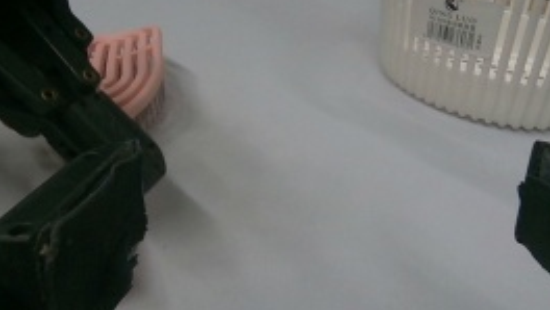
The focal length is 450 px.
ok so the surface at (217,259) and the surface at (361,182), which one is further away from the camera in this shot The surface at (361,182) is the farther one.
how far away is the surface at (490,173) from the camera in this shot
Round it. That's 23 cm.
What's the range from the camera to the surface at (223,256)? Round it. The camera is 20 cm from the surface at (223,256).
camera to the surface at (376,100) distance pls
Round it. 29 cm from the camera.
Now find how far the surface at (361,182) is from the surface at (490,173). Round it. Approximately 7 cm.
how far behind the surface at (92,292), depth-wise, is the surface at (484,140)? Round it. The surface at (484,140) sits 18 cm further back.
